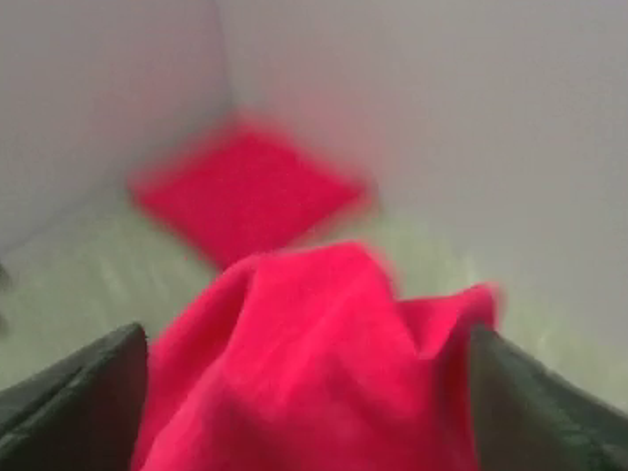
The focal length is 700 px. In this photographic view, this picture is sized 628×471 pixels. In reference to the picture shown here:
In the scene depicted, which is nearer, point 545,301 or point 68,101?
point 545,301

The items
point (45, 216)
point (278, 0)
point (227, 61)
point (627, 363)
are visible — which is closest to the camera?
point (627, 363)

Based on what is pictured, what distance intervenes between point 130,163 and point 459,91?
493mm

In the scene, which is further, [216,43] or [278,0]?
[216,43]

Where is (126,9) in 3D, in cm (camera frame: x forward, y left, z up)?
(86.6, 23.0, 27.7)

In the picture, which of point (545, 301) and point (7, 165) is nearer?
point (545, 301)

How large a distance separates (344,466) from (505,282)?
64.4cm

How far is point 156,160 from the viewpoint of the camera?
99.7cm

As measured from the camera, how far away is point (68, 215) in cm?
93.9

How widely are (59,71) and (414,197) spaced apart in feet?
1.474

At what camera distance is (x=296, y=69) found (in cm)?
87.4

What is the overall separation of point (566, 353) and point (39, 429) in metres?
0.717

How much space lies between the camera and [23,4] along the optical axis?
2.553 feet

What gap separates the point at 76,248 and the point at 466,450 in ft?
2.838

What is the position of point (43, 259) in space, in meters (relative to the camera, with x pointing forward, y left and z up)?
(0.934, 0.361, -0.032)

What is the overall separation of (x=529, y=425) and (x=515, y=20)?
54.7 cm

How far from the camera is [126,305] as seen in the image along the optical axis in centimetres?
86.4

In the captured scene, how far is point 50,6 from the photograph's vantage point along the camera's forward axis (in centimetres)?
79.9

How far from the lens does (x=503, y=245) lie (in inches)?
29.20

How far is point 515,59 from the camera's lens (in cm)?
60.8

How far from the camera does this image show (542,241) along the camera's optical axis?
0.693m

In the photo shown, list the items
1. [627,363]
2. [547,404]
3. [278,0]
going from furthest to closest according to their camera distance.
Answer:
[278,0] → [627,363] → [547,404]

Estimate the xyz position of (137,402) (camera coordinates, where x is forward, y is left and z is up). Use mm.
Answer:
(143, 36, -34)
